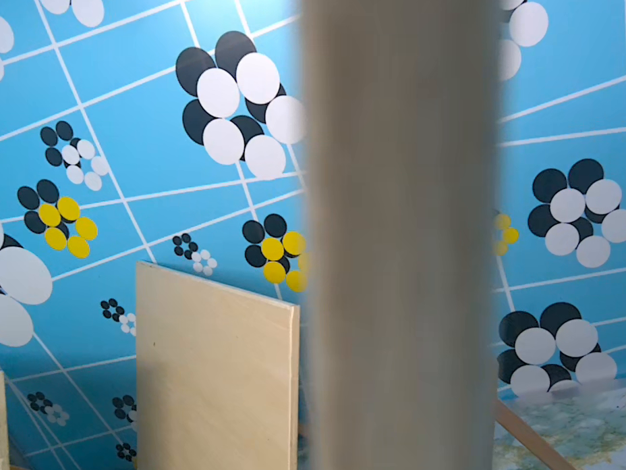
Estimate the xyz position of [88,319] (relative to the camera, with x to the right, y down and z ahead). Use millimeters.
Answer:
(-341, 124, 756)

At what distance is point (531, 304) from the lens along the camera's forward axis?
569mm

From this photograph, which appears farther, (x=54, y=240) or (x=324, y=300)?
(x=54, y=240)

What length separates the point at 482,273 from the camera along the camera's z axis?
0.197 ft

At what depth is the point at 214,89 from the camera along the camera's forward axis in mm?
597

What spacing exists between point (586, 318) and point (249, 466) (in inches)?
18.01

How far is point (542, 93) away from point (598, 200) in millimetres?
141

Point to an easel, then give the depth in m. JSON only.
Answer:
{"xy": [556, 463], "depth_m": 0.372}

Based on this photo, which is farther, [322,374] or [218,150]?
[218,150]

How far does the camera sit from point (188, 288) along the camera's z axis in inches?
20.07

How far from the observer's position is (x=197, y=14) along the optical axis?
1.885 feet

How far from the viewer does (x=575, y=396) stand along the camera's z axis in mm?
553

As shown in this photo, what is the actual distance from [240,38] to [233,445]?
0.43 meters

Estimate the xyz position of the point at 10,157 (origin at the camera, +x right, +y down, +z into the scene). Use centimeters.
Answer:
(-40.7, -9.7, 69.4)

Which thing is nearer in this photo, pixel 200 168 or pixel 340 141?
pixel 340 141

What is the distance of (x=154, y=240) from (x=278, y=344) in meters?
0.40

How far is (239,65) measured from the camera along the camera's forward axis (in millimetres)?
581

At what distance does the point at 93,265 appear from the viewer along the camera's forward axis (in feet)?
2.37
